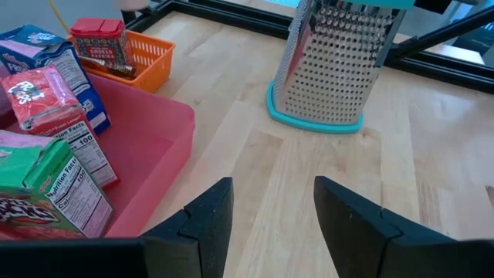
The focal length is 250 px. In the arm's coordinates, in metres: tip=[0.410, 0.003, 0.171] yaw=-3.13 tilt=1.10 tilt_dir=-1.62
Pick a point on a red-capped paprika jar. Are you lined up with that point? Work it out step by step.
Red-capped paprika jar: pixel (98, 34)
Where the gripper would land if it went straight down: below the image
Gap right in the image ≈ -0.212 m
Gap up in the image ≈ 0.280 m
Image right, in the arm's axes = (cos(yaw), sin(yaw)) = (cos(-3.13), sin(-3.13)) = (-1.000, -0.012)
Image up, in the arm's axes = (-sin(yaw), cos(yaw)) = (0.012, -1.000)
Move = gap right × image right + gap up × image up = -0.212 × (-1.000, -0.012) + 0.280 × (0.012, -1.000) = (0.215, -0.277) m
New position = tip + move = (0.410, 0.003) + (0.215, -0.277) = (0.625, -0.274) m
Length of the move = √(0.215² + (-0.277)²) = 0.351 m
Lined up (within 0.02 m)? 0.351 ≥ 0.02, so no
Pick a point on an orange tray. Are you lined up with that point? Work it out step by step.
Orange tray: pixel (151, 49)
Where the gripper would land if it went straight down: below the image
Gap right in the image ≈ -0.156 m
Gap up in the image ≈ 0.321 m
Image right, in the arm's axes = (cos(yaw), sin(yaw)) = (cos(-3.13), sin(-3.13)) = (-1.000, -0.012)
Image up, in the arm's axes = (-sin(yaw), cos(yaw)) = (0.012, -1.000)
Move = gap right × image right + gap up × image up = -0.156 × (-1.000, -0.012) + 0.321 × (0.012, -1.000) = (0.160, -0.319) m
New position = tip + move = (0.410, 0.003) + (0.160, -0.319) = (0.570, -0.316) m
Length of the move = √(0.160² + (-0.319)²) = 0.357 m
Lined up (within 0.02 m)? 0.357 ≥ 0.02, so no
